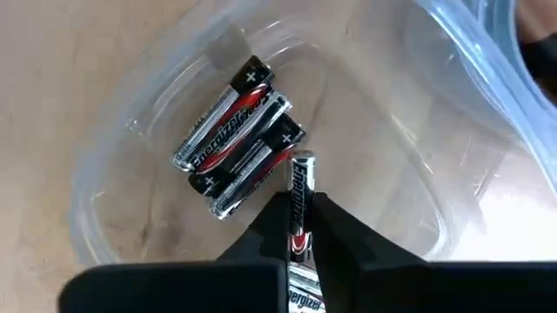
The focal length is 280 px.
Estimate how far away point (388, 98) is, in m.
0.104
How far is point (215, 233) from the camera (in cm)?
11.0
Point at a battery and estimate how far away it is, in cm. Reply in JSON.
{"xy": [254, 75], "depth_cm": 8.6}
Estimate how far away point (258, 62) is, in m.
0.085
